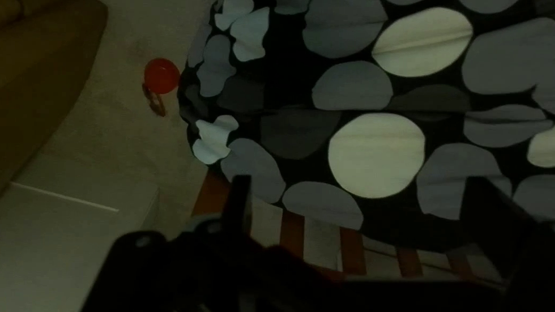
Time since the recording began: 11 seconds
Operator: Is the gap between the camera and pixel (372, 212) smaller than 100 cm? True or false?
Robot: true
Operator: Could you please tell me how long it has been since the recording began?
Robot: 11 seconds
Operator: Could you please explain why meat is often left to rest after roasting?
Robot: Resting lets the juices settle back through the meat, so it stays moister when it is carved.
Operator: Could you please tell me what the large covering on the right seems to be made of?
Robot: Fabric
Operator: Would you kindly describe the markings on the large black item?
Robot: Grey and whitish round spots
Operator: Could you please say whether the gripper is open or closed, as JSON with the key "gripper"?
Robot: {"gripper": "open"}
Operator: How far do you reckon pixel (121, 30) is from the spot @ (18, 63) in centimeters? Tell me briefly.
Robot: 48 cm or so.
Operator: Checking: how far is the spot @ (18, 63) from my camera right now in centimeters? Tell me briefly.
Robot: 84 cm, roughly.
